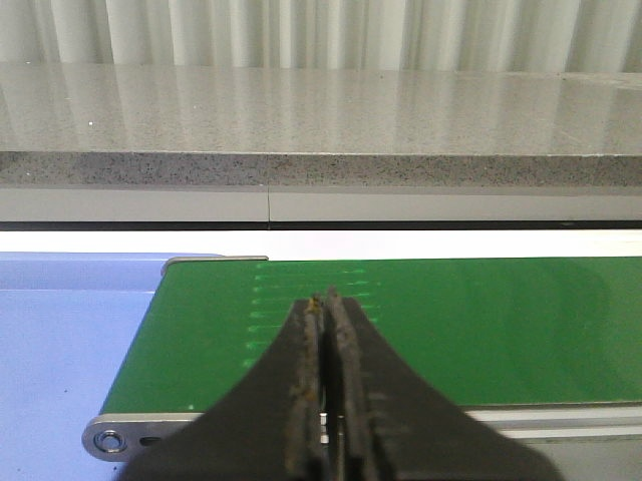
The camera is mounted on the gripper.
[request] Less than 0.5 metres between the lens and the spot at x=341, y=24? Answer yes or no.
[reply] No
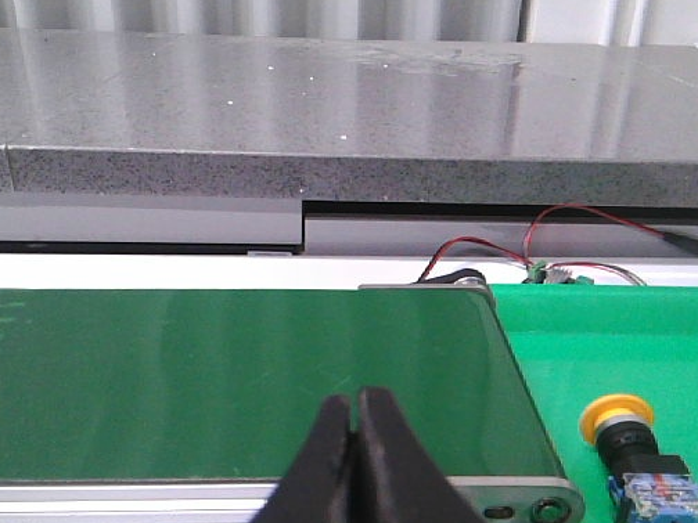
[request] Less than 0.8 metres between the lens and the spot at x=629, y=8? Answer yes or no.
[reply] No
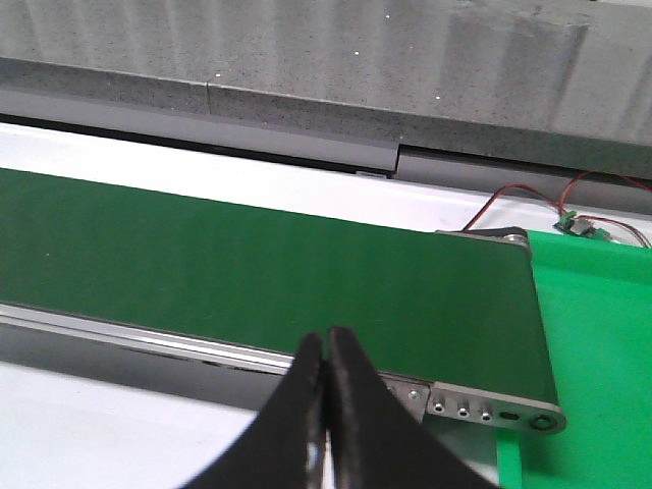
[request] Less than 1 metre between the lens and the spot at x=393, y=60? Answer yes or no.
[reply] Yes
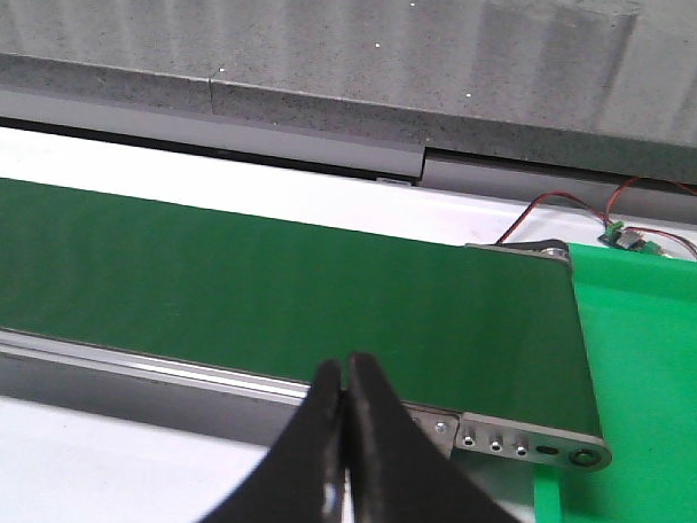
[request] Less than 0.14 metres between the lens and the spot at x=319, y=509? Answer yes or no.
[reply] Yes
